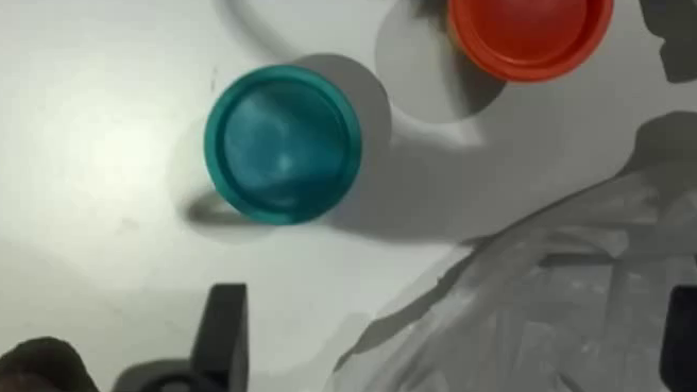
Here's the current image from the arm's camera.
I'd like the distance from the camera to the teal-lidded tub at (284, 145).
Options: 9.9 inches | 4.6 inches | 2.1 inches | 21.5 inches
9.9 inches
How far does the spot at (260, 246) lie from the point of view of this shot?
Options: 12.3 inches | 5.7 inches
12.3 inches
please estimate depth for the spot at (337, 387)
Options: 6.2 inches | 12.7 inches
12.7 inches
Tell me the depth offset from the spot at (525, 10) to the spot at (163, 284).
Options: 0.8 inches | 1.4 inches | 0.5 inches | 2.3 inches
2.3 inches
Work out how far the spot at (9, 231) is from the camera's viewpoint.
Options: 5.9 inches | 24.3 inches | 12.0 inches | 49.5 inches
12.0 inches
